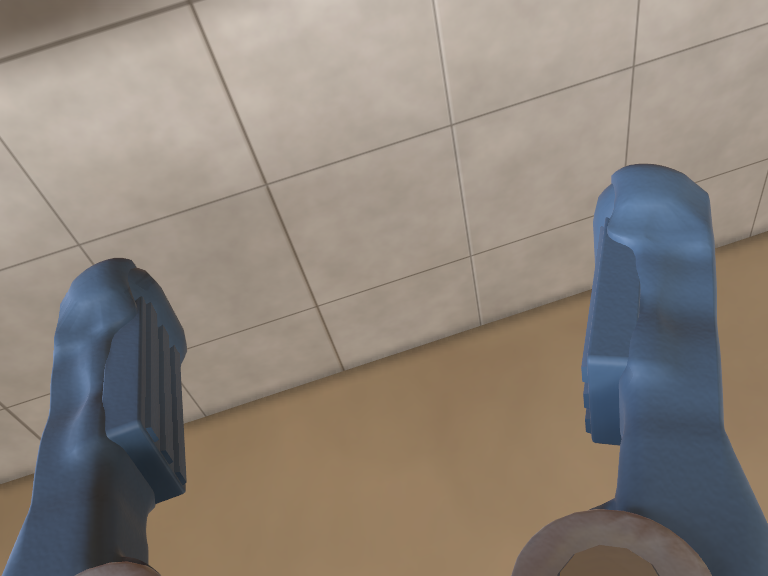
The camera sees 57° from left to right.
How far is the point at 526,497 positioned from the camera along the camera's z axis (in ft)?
4.688

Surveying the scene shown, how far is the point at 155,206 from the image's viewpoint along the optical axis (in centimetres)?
124.7

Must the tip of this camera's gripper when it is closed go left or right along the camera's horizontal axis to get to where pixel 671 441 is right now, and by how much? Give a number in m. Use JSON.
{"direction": "right", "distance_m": 0.032}

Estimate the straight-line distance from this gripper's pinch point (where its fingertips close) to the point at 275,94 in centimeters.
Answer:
108.9

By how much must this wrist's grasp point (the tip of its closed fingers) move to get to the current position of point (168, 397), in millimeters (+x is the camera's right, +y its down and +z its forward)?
(-31, 21, -15)

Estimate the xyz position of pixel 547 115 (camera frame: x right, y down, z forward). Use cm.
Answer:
(30.5, -32.2, 132.2)

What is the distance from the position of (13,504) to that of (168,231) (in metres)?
0.849

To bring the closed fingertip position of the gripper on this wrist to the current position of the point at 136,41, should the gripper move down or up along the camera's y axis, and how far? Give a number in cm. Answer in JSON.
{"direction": "up", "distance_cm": 35.6}

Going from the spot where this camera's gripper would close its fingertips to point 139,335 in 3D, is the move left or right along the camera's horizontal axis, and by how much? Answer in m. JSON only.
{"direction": "left", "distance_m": 0.036}

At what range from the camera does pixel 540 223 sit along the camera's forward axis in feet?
5.002

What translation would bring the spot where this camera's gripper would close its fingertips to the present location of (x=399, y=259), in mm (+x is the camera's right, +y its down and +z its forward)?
(34, -56, 1372)

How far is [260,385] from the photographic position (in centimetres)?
167.8

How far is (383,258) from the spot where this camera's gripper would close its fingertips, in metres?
1.359

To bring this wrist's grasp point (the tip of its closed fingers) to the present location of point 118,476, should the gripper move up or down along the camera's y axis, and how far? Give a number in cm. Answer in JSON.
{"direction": "down", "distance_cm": 2.9}

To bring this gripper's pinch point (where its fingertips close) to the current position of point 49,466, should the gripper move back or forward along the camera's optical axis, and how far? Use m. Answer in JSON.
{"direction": "back", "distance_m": 0.031}

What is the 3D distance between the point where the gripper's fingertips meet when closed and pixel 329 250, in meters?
1.309

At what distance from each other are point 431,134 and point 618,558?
4.138 feet

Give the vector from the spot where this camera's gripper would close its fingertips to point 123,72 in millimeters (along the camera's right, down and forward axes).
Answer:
(-389, -319, 940)

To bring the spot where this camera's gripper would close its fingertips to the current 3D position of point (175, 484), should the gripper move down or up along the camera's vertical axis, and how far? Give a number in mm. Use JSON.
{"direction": "down", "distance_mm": 32}
